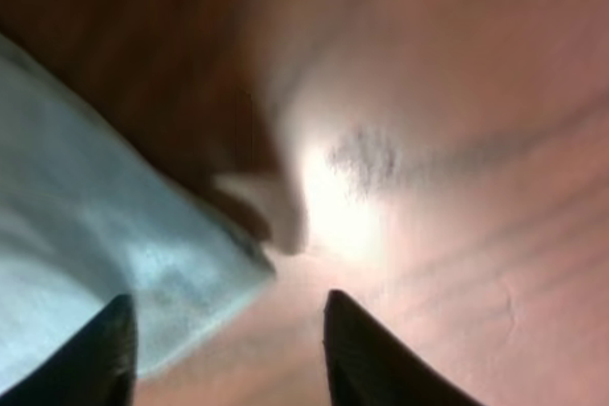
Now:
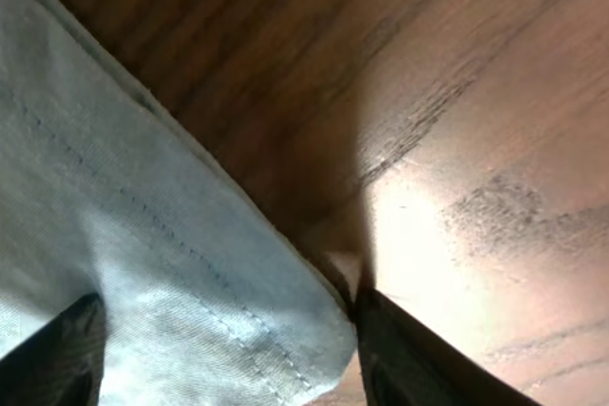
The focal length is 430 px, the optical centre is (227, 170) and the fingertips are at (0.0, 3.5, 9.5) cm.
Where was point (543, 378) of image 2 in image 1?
[421, 311]
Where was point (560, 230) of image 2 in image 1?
[417, 178]
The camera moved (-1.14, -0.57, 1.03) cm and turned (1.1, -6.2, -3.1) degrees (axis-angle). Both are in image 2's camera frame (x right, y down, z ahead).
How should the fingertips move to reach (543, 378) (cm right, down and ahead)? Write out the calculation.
Same point in image 1: (421, 311)
Lens distortion: small
With the camera's turn undone = (421, 311) rotated by (-1.1, 6.2, 3.1) degrees = (473, 341)
Disparity in x = 473 − 543 = -70 px
Pixels from centre = 473 − 227 = 246 px
Depth = (focal length × move right − pixels from centre × move ahead) / disparity = (430 × (-1.14) − 246 × 1.03) / (-70) = (-490.2 − 253.38) / (-70) = -743.58 / (-70) = 10.6 cm
Right of the camera = (x − centre x) × depth / focal length = (543 − 227) × 10.6 / 430 = 7.8 cm
Down from the camera = (y − centre y) × depth / focal length = (378 − 170) × 10.6 / 430 = 5.1 cm
Offset = (right, down, depth) − fingertips = (7.8, 5.1, 10.6) − (0.0, 3.5, 9.5) = (7.8, 1.6, 1.1) cm
Between the fingers? no
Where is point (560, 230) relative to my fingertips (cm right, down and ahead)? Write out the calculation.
Same point in image 1: (417, 178)
Lens distortion: small
With the camera's turn undone = (417, 178) rotated by (-1.1, 6.2, 3.1) degrees = (475, 199)
Disparity in x = 475 − 560 = -85 px
Pixels from centre = 475 − 227 = 248 px
Depth = (focal length × move right − pixels from centre × move ahead) / disparity = (430 × (-1.14) − 248 × 1.03) / (-85) = (-490.2 − 255.44) / (-85) = -745.64 / (-85) = 8.8 cm
Right of the camera = (x − centre x) × depth / focal length = (560 − 227) × 8.8 / 430 = 6.8 cm
Down from the camera = (y − centre y) × depth / focal length = (230 − 170) × 8.8 / 430 = 1.2 cm
Offset = (right, down, depth) − fingertips = (6.8, 1.2, 8.8) − (0.0, 3.5, 9.5) = (6.8, -2.3, -0.7) cm
Between the fingers? no
